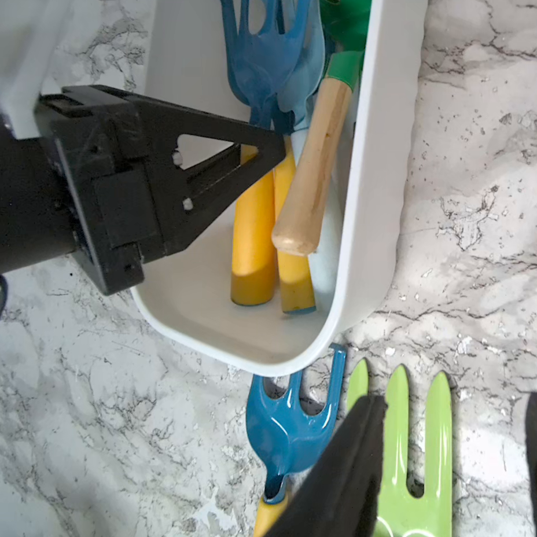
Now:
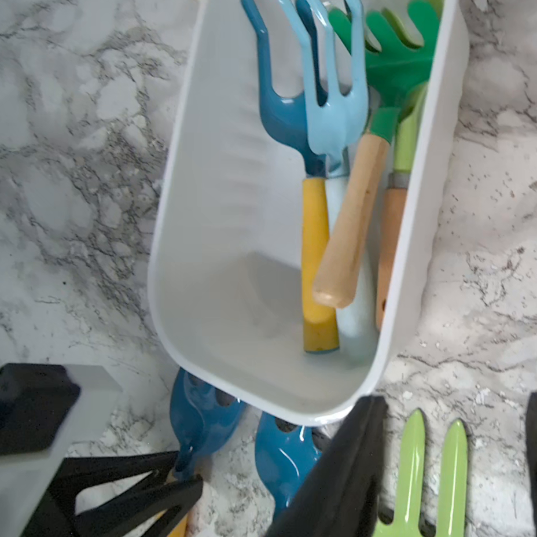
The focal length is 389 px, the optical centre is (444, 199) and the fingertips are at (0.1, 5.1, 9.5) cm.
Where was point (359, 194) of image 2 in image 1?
[319, 138]
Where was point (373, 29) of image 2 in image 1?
out of view
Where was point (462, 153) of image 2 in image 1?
[430, 96]
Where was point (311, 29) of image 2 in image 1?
out of view
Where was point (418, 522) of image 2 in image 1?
[407, 482]
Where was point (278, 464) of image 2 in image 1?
[270, 435]
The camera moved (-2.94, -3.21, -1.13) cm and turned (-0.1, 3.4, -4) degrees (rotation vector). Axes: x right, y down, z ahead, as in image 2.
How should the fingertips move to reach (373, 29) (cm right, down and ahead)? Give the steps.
In image 1: out of view, so can't triangulate
Estimated depth ~ 22.4 cm
Right of the camera ~ -4.1 cm
Down from the camera ~ -9.2 cm
From the fingertips = (right, down, depth) - fingertips = (-4.1, -9.2, 22.4) - (0.1, 5.1, 9.5) = (-4.2, -14.3, 12.9) cm
Between the fingers? no
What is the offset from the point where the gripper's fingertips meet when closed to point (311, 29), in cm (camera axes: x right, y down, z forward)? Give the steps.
In image 1: out of view, so can't triangulate
Estimated depth ~ 24.9 cm
Right of the camera ~ -8.6 cm
Down from the camera ~ -10.2 cm
From the fingertips = (right, down, depth) - fingertips = (-8.6, -10.2, 24.9) - (0.1, 5.1, 9.5) = (-8.7, -15.3, 15.4) cm
Between the fingers? no
